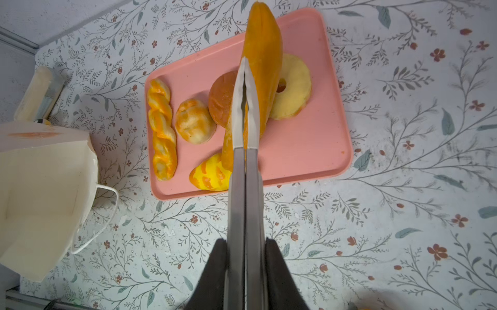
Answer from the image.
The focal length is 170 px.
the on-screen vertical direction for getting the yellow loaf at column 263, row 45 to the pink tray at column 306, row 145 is down
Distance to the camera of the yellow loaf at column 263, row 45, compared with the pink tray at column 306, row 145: closer.
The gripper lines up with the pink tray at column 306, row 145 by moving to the right.
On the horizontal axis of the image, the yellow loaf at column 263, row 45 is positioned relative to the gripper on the right.
